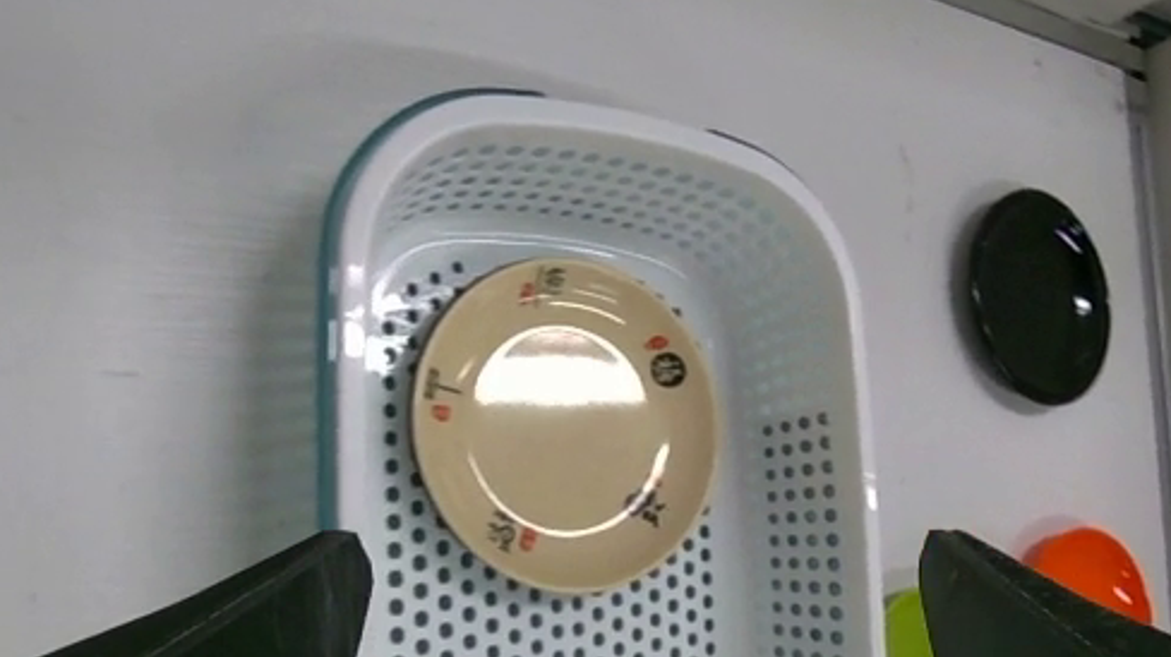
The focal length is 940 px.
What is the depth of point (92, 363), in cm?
34.7
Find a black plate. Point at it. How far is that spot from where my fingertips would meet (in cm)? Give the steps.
Where the fingertips would meet: at (639, 550), depth: about 14.9 cm
Black plate: at (1035, 267), depth: about 64.8 cm
Ahead = object depth - fingertip depth = 64.8 - 14.9 = 49.9 cm
Right of the fingertips: about 25.4 cm
Down from the fingertips: about -14.1 cm
Distance = sqrt(ahead^2 + right^2 + down^2) = sqrt(49.9^2 + 25.4^2 + (-14.1)^2) = 57.7 cm
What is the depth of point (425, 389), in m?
0.388
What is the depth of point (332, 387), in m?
0.310
